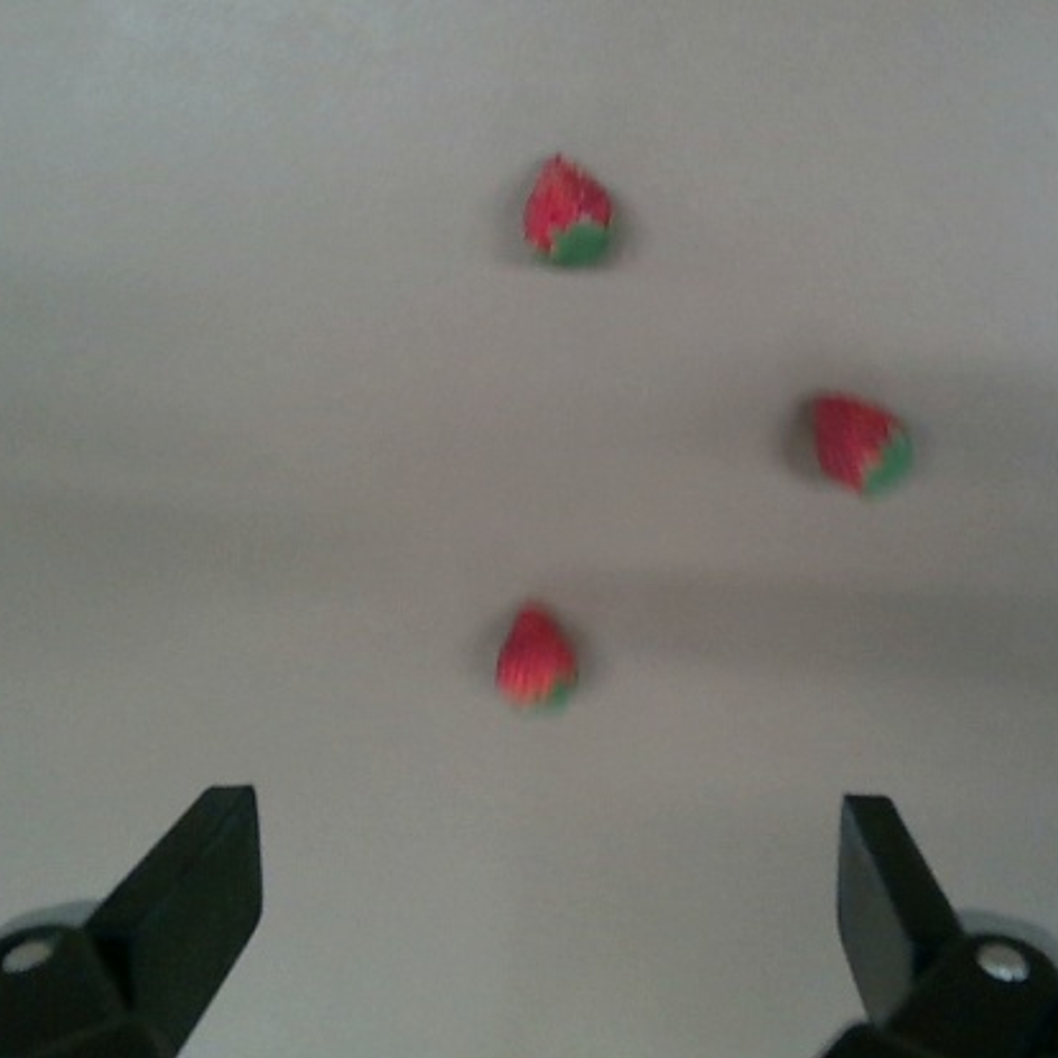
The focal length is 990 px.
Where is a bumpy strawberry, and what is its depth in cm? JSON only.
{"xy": [569, 207], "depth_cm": 31.8}
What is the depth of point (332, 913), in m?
0.412
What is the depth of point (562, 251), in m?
0.325
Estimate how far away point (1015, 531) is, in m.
0.366
